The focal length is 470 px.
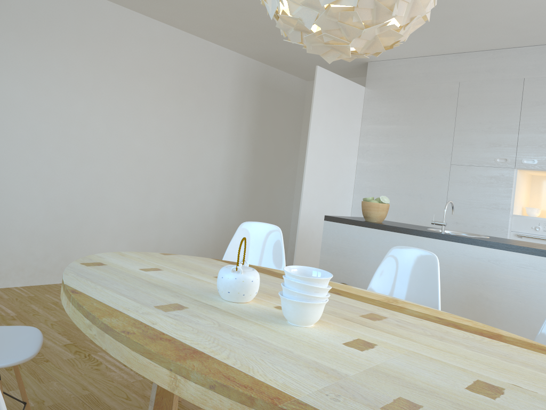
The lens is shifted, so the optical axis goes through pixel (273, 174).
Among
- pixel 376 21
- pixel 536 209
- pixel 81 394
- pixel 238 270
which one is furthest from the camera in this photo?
pixel 536 209

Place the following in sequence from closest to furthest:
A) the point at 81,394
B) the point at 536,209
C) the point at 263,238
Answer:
1. the point at 81,394
2. the point at 263,238
3. the point at 536,209

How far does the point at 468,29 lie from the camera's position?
165 inches

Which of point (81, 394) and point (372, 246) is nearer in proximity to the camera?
point (81, 394)

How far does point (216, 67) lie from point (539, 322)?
423cm

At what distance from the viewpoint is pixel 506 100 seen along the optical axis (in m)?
4.51

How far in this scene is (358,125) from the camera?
5491mm

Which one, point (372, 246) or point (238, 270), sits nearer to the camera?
point (238, 270)

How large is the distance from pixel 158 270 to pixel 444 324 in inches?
43.8

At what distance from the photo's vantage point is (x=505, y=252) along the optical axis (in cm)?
274

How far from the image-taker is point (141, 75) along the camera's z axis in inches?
191

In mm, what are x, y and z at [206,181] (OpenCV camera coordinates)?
(-794, 72, 5600)

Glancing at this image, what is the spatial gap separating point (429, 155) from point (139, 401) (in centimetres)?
374

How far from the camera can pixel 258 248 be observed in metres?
2.82

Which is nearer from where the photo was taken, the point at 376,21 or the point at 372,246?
the point at 376,21

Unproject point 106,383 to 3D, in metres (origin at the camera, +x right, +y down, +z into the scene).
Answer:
(-0.87, 1.09, 2.48)

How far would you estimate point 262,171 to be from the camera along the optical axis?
6.32 meters

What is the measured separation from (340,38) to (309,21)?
12cm

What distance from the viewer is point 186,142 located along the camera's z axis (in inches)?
210

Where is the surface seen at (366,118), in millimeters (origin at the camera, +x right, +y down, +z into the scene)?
(1086, -664, 5507)

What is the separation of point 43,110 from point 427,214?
3.83m

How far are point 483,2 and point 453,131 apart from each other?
1503 mm

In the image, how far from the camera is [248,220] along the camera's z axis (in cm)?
619
